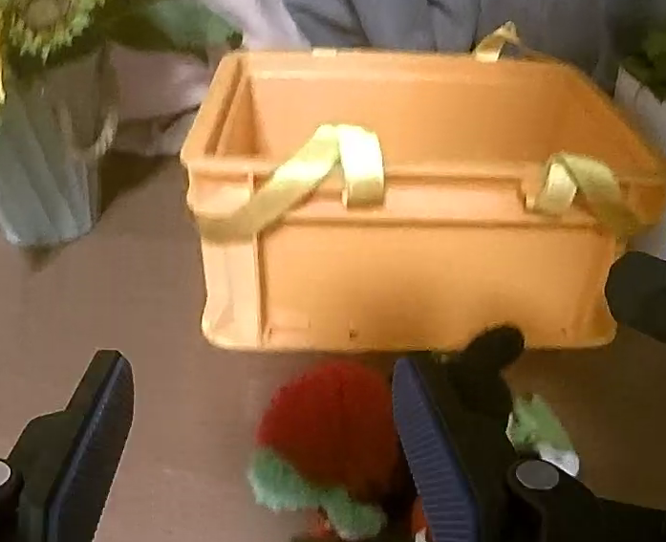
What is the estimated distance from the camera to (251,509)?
296 mm

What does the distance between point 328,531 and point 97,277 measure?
0.269 metres

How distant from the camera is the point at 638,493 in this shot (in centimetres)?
30.0

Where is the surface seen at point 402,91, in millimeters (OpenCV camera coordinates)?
(56, -138, 441)

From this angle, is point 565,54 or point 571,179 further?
point 565,54

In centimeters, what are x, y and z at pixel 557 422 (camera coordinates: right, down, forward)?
(13.2, 9.0, 31.8)

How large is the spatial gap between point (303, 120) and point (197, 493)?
11.45 inches

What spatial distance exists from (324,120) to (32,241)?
0.878 feet

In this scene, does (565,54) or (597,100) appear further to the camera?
(565,54)

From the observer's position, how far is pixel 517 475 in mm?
79

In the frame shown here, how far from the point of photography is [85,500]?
76 mm

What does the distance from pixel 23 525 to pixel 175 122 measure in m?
0.562

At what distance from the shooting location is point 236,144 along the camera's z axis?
37.8 centimetres

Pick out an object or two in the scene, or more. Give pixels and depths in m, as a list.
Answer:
- grey vase (41, 176): 0.412 m

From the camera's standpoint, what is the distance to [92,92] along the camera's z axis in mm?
402

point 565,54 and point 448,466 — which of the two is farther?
point 565,54

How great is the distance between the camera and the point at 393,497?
0.267m

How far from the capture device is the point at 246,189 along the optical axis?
0.297 meters
